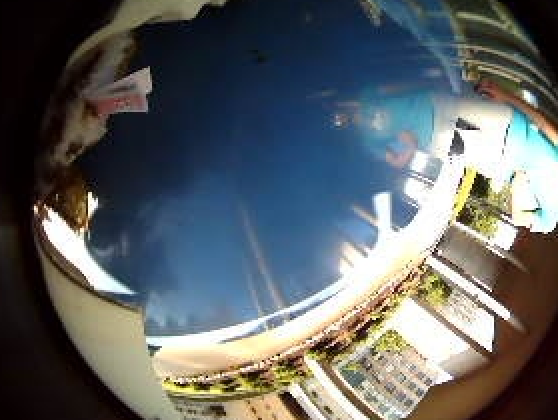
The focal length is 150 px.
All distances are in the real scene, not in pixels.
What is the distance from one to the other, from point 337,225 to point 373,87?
11.5 centimetres

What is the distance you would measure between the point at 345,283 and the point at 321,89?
0.231 meters

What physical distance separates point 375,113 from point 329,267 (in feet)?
0.498

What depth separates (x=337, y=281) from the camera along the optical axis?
0.592ft

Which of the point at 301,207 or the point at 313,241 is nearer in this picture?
the point at 301,207

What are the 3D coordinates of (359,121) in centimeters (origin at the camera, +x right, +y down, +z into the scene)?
(5.4, -6.1, 8.2)

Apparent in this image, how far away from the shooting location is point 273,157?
0.076m

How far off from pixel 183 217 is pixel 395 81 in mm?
184

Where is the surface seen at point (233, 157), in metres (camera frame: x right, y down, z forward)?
(-0.023, -0.025, 0.069)

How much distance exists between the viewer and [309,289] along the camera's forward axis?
15.8cm

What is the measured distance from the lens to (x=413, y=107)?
0.094m

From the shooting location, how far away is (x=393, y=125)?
9.6 cm

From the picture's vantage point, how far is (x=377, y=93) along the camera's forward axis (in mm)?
76

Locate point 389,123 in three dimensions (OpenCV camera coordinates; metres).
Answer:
(0.092, -0.073, 0.093)

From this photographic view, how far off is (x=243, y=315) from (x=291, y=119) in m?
0.172

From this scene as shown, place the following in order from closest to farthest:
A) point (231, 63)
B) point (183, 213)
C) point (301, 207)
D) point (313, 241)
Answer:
point (231, 63), point (183, 213), point (301, 207), point (313, 241)

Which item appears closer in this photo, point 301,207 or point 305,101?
point 305,101

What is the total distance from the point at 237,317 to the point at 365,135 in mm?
199

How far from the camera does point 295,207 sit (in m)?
0.096

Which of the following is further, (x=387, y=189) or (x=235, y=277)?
(x=387, y=189)

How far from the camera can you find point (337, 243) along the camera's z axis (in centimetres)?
13.6

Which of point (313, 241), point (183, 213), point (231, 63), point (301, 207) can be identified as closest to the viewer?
point (231, 63)

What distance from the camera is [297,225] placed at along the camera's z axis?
105 millimetres
